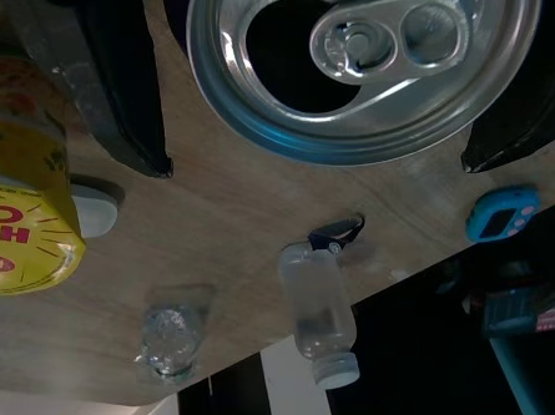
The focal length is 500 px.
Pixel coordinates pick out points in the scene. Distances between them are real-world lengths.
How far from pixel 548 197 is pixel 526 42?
0.516m

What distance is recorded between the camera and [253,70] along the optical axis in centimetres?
8.2

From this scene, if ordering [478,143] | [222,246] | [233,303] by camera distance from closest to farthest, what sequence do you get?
[478,143] < [222,246] < [233,303]

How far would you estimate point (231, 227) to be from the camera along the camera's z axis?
0.441m

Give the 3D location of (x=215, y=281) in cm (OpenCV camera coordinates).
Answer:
(-6.3, 7.6, 51.2)

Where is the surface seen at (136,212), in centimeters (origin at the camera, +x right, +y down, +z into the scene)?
(-11.0, 0.5, 39.6)

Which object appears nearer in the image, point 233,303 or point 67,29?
point 67,29

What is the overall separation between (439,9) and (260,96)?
3.1 centimetres

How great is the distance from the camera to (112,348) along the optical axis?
0.586 m

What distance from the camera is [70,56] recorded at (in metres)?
0.069

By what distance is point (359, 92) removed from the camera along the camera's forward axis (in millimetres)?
85

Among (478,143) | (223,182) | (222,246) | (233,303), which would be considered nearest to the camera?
(478,143)

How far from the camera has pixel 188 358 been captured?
1.704ft

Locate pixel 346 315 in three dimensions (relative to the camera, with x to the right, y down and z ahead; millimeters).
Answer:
(64, 101, 458)

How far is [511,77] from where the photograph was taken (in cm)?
8.1

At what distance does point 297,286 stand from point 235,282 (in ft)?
0.270

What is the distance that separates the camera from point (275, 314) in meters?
0.609

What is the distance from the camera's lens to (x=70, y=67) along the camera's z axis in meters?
0.070

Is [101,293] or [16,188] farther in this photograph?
[101,293]

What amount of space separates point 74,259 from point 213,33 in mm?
197

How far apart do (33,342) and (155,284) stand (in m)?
0.165

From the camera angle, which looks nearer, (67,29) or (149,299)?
(67,29)

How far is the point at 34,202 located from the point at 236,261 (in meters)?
0.293
